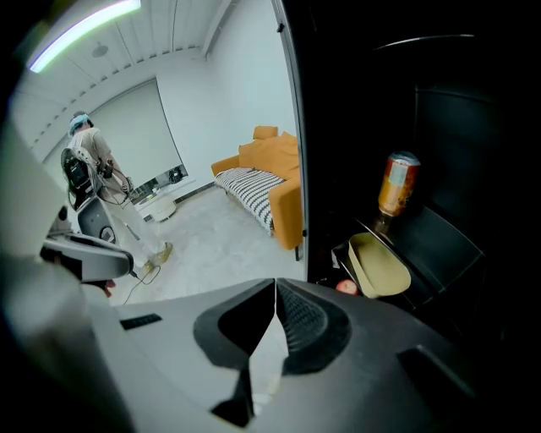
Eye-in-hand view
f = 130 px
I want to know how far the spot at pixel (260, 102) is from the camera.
45.1 inches
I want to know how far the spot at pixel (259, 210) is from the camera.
30.8 inches
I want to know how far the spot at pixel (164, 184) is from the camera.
82.8 inches
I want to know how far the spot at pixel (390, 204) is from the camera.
7.6 inches
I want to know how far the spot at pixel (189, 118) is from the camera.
70.5 inches
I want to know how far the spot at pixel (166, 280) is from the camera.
33.5 inches
